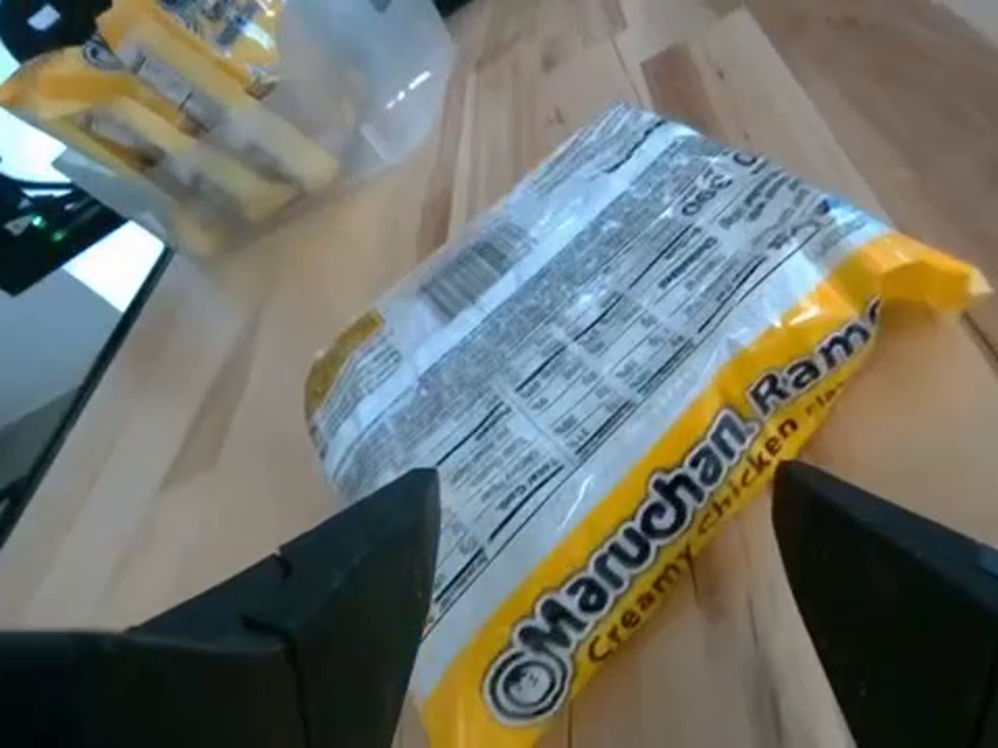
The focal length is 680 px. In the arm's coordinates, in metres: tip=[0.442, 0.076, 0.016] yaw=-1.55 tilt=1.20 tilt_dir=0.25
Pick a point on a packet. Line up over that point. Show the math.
Packet: pixel (597, 395)
Going straight down, the gripper lands at: (631, 514)
Error right in the picture ≈ -0.003 m
Error up in the picture ≈ 0.023 m
Picture right, in the arm's axes = (cos(yaw), sin(yaw)) = (cos(-1.55), sin(-1.55)) = (0.021, -1.000)
Picture up, in the arm's axes = (-sin(yaw), cos(yaw)) = (1.000, 0.021)
Move = error right · picture right + error up · picture up = -0.003 · (0.021, -1.000) + 0.023 · (1.000, 0.021) = (0.023, 0.003) m
Goal = tip + move = (0.442, 0.076) + (0.023, 0.003) = (0.465, 0.079) m
Length of the move = √(0.023² + 0.003²) = 0.023 m
Lined up before the move (within 0.02 m)? 0.023 ≥ 0.02, so no
